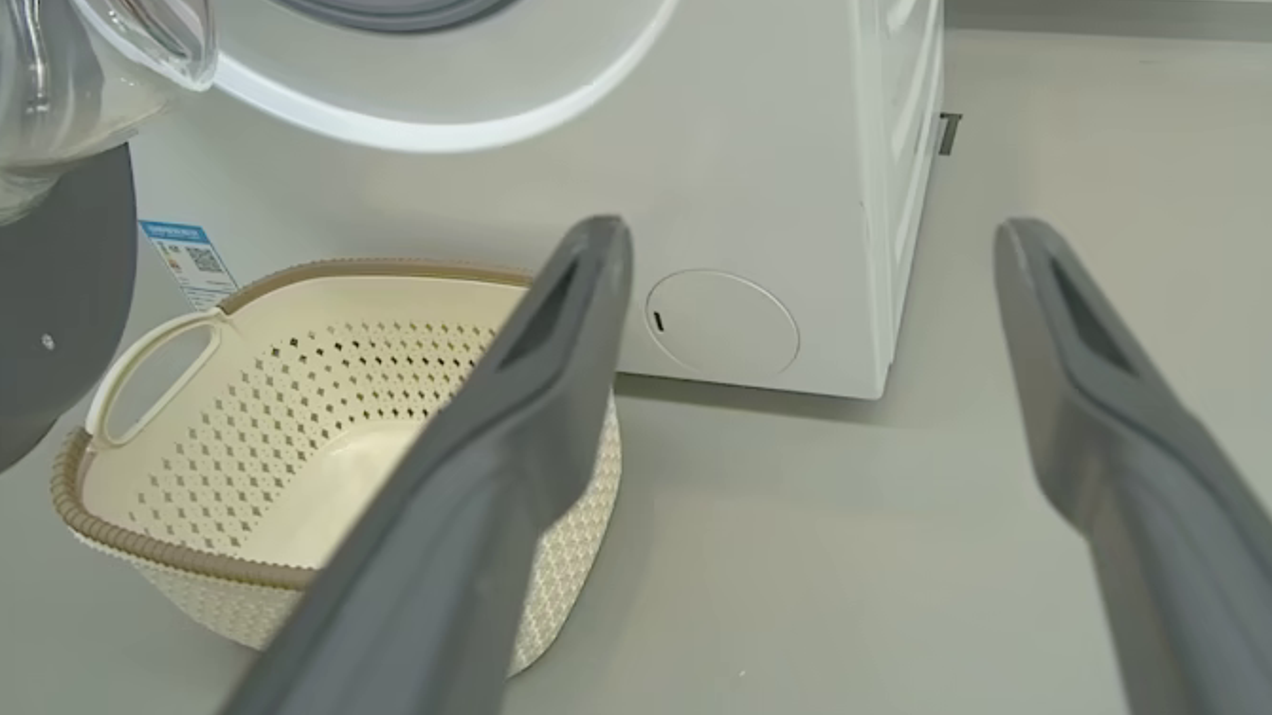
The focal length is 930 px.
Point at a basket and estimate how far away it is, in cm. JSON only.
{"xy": [222, 495], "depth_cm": 61.8}
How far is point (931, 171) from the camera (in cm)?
92.1
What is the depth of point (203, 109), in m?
0.640
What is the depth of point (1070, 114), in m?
1.002
